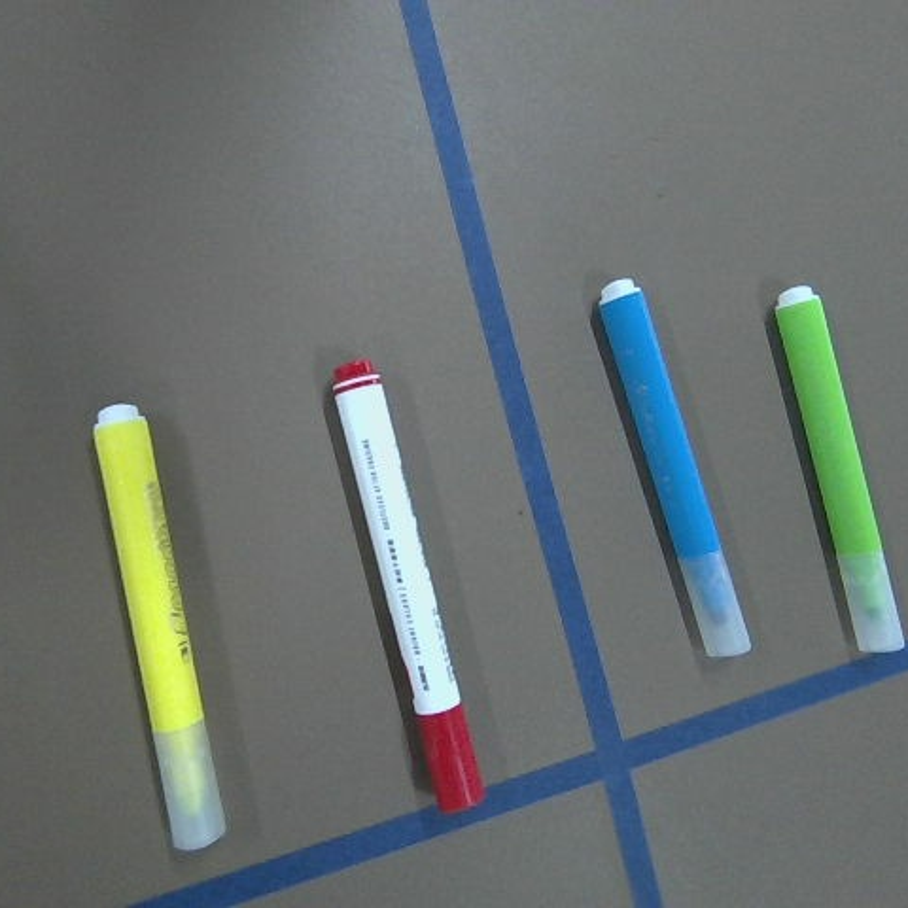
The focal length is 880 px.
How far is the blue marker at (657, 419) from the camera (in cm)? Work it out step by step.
Real size ≈ 12.8 cm
Edges: (614, 281), (730, 655)
Size in pixels = √((730 - 614)² + (655 - 281)²) = 392 px
Depth = focal length · real size / size in pixels = 880 · 12.8 / 392 = 28.7 cm
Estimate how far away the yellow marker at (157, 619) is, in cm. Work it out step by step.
Real size ≈ 13.0 cm
Edges: (116, 405), (202, 846)
Size in pixels = √((202 - 116)² + (846 - 405)²) = 449 px
Depth = focal length · real size / size in pixels = 880 · 13.0 / 449 = 25.5 cm
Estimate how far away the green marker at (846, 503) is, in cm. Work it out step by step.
Real size ≈ 12.7 cm
Edges: (793, 287), (883, 651)
Size in pixels = √((883 - 793)² + (651 - 287)²) = 375 px
Depth = focal length · real size / size in pixels = 880 · 12.7 / 375 = 29.8 cm
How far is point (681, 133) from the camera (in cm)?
30.4
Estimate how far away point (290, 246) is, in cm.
27.7
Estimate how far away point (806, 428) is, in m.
0.297
